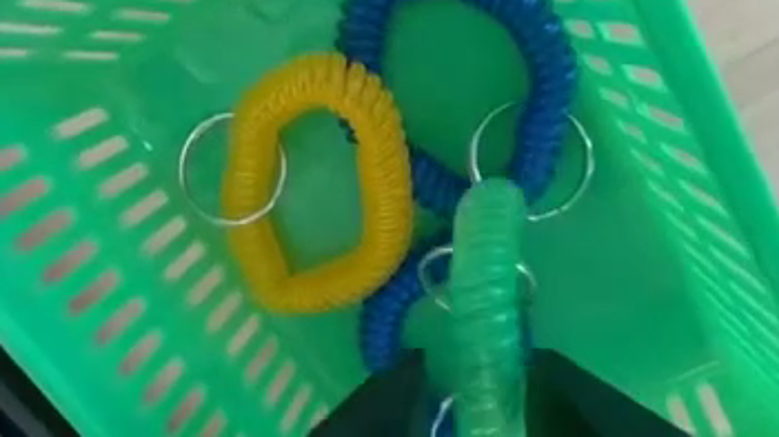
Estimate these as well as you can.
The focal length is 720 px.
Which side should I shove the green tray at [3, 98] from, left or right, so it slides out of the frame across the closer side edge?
right
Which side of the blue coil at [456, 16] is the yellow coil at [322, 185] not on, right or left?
right
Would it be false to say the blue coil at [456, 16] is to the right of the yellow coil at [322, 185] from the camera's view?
no
